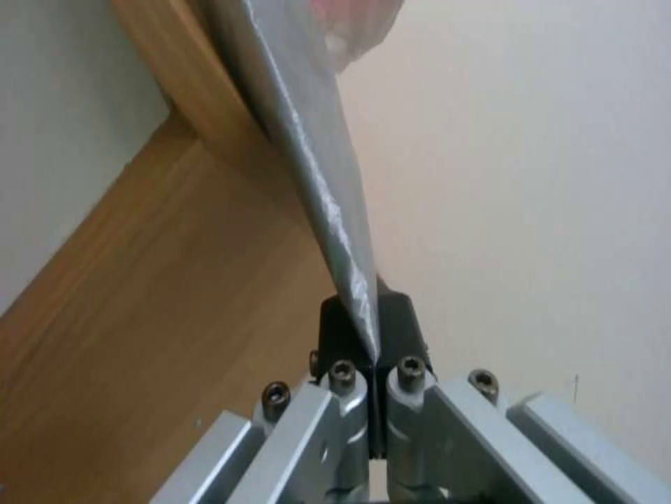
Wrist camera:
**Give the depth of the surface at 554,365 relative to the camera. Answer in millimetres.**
341 millimetres

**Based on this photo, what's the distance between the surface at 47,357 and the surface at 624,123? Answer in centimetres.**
49.0 centimetres

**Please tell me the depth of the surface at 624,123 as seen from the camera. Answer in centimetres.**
35.8 centimetres

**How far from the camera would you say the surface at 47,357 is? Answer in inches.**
4.3 inches

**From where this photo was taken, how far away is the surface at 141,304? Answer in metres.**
0.122 metres

